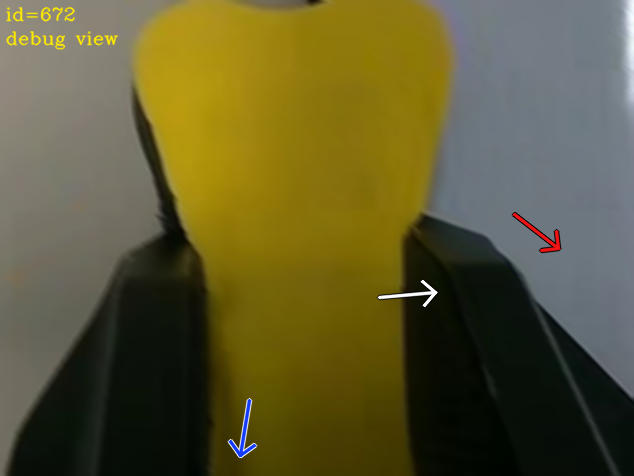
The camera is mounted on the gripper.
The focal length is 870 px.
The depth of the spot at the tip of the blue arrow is 9.1 cm.
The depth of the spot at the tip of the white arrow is 8.4 cm.
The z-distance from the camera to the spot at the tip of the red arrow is 11.2 cm.
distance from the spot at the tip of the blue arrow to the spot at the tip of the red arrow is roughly 4.8 cm
